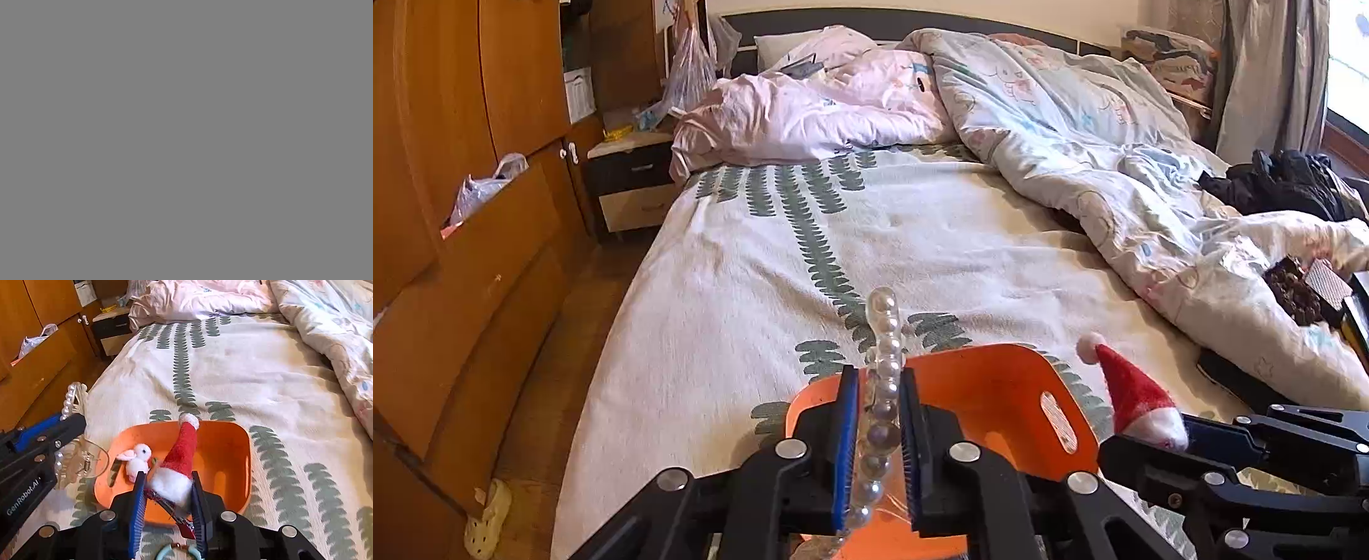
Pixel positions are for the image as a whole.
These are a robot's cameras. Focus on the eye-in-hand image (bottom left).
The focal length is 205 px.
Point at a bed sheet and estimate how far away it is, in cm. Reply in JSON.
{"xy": [236, 373], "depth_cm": 45.8}
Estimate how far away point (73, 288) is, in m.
1.167
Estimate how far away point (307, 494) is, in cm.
22.0
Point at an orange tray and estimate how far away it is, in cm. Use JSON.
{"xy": [231, 452], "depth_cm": 30.0}
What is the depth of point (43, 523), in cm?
28.8
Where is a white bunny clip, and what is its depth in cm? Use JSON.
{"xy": [137, 460], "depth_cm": 31.1}
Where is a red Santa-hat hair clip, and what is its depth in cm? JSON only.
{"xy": [180, 462], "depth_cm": 10.8}
